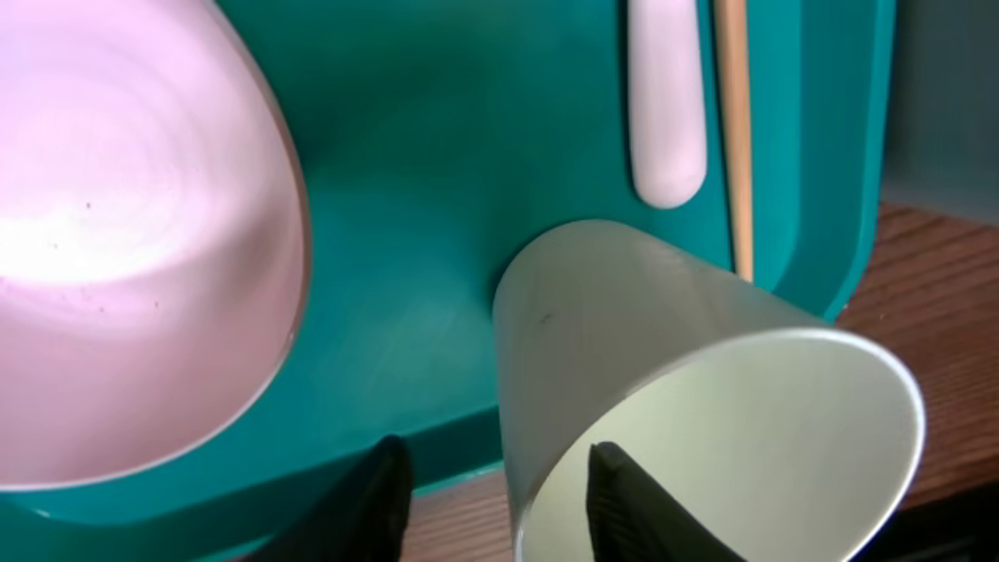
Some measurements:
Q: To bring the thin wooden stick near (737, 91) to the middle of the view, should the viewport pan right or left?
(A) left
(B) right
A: B
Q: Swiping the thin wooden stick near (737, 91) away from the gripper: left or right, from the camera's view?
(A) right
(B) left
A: A
